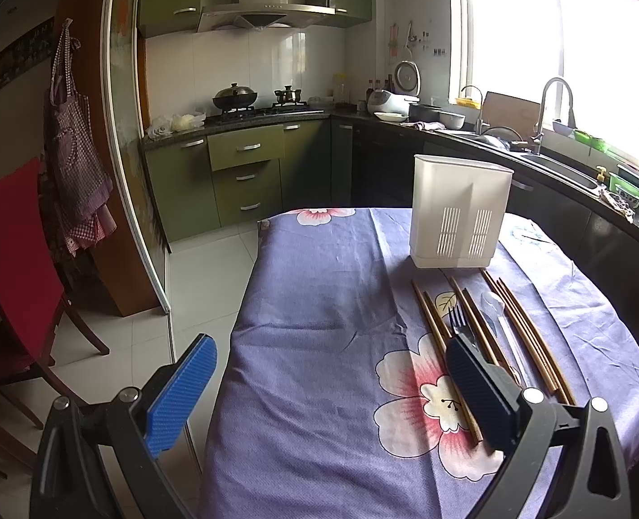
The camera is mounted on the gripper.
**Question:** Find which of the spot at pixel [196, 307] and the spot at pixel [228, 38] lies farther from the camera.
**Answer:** the spot at pixel [228, 38]

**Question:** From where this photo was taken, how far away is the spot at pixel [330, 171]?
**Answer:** 2.0 m

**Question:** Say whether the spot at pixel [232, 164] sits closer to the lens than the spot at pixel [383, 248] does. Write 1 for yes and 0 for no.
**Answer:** 0

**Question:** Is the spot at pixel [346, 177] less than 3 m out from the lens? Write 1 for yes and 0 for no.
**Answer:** 1

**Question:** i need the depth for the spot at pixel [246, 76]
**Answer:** 1.8 m

